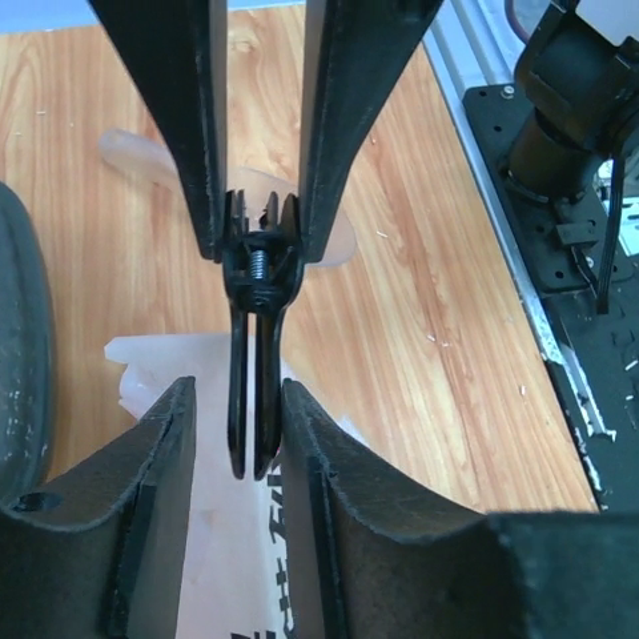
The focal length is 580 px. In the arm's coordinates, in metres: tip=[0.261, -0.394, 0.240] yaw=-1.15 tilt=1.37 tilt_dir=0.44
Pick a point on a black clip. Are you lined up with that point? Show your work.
Black clip: at (265, 265)
Spot straight below the gripper: (236, 392)
Offset right in the image: about 0.008 m
Offset up in the image: about 0.032 m
Image right, in the arm's axes = (cos(yaw), sin(yaw)) = (cos(-1.15), sin(-1.15)) = (0.408, -0.913)
Image up, in the arm's axes = (-sin(yaw), cos(yaw)) = (0.913, 0.408)
Move = offset right * image right + offset up * image up = 0.008 * (0.408, -0.913) + 0.032 * (0.913, 0.408) = (0.032, 0.006) m
New position = tip + move = (0.261, -0.394) + (0.032, 0.006) = (0.293, -0.388) m
Length of the move = sqrt(0.032^2 + 0.006^2) = 0.033 m
Lined up (within 0.02 m)? 0.033 >= 0.02, so no
